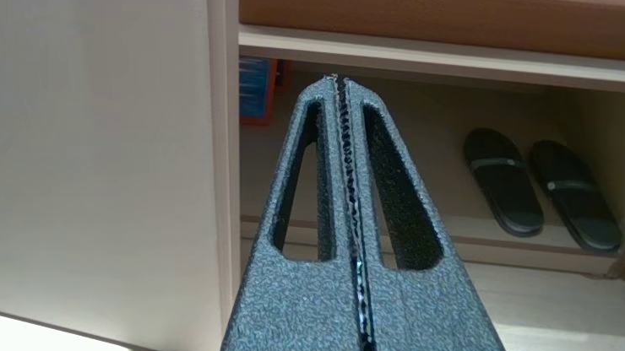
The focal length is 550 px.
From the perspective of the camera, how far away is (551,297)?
3.345 feet

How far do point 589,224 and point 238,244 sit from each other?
0.67m

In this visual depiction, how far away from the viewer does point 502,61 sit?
0.78 metres

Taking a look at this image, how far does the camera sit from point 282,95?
123.6 centimetres

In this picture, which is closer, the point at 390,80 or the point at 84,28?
the point at 84,28

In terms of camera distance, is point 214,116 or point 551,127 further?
point 551,127

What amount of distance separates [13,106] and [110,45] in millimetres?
165

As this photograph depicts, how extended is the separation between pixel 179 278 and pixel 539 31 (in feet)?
2.00

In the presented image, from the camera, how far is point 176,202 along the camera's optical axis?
62.8 centimetres

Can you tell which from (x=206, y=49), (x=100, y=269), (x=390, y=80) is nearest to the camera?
(x=206, y=49)

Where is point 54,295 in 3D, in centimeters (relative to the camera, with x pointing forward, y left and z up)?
(82.4, 39.3, -18.2)

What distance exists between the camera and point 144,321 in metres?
0.82

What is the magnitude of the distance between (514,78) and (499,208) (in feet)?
1.11

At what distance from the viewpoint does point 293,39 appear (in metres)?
0.77

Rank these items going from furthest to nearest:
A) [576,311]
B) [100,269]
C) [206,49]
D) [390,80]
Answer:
[390,80] → [576,311] → [100,269] → [206,49]

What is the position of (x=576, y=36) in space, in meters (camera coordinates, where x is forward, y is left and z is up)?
(0.784, -0.378, 0.200)

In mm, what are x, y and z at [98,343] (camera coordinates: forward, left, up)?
(871, 341, -266)

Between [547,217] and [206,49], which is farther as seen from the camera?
[547,217]

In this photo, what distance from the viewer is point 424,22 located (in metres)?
0.78

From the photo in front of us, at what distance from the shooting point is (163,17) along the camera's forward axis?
462 mm

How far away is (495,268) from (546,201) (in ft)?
0.54

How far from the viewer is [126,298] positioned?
78.9 centimetres

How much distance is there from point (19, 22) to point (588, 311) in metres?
0.99
